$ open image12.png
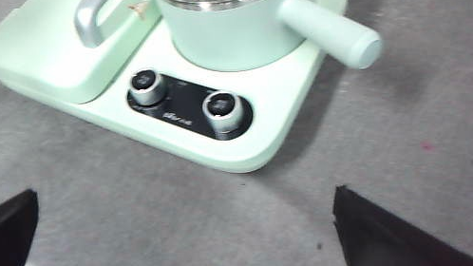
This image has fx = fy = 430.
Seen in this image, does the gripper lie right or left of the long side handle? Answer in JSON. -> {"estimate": "right"}
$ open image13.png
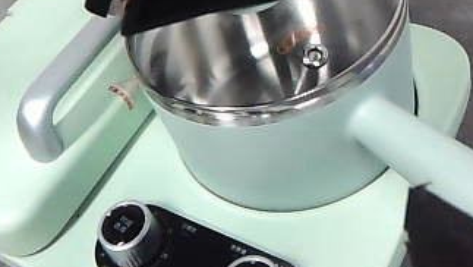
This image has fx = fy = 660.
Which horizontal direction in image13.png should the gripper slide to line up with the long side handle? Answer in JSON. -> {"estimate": "right"}
